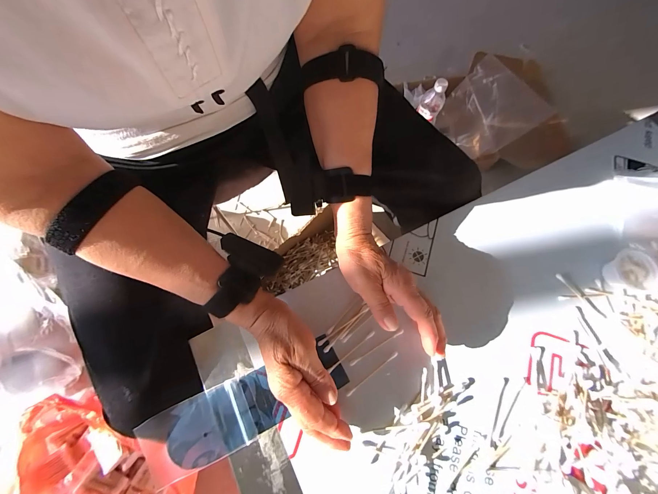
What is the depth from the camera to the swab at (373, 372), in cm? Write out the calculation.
Opposite edges: (346, 395), (397, 352)
Physical span across the line of sight ≈ 7.5 cm
Span in the image = √((397 − 346)² + (395 − 352)²) = 67 px
Focal length ≈ 280 px
Depth = focal length × physical span ÷ span in the image = 280 × 7.5 ÷ 67 = 31.3 cm
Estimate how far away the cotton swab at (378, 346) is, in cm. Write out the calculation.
Opposite edges: (349, 363), (402, 329)
Physical span across the line of sight ≈ 7.2 cm
Span in the image = √((402 − 349)² + (363 − 329)²) = 63 px
Depth = focal length × physical span ÷ span in the image = 280 × 7.2 ÷ 63 = 32.0 cm
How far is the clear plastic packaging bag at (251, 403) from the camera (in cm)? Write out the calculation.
Opposite edges: (146, 460), (336, 356)
Physical span across the line of sight ≈ 23.2 cm
Span in the image = √((336 − 146)² + (460 − 356)²) = 217 px
Depth = focal length × physical span ÷ span in the image = 280 × 23.2 ÷ 217 = 29.9 cm
